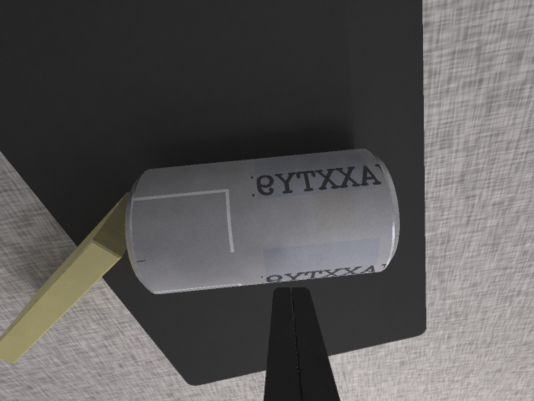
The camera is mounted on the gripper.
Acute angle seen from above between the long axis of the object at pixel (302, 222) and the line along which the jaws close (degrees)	4
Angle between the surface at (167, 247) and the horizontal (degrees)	20
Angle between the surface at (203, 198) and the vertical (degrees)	34
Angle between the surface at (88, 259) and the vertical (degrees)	90
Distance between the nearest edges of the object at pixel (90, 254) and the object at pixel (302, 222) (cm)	1.1
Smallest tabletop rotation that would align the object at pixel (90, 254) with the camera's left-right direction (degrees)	44
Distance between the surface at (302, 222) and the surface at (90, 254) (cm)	10.4
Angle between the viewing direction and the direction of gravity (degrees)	30
